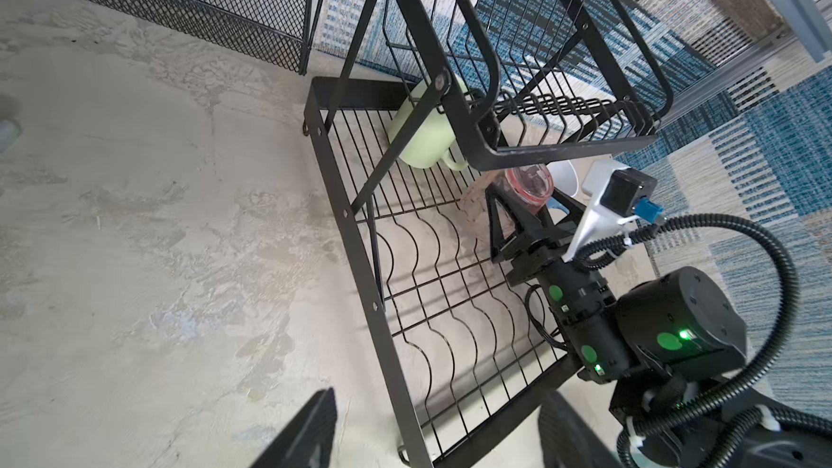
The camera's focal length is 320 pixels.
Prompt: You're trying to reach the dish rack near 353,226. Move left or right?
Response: left

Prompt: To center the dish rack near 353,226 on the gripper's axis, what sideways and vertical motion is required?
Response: left: 3.5 in; down: 2.3 in

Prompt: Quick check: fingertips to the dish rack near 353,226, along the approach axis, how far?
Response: around 9.1 in

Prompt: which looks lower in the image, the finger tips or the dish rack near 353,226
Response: the finger tips

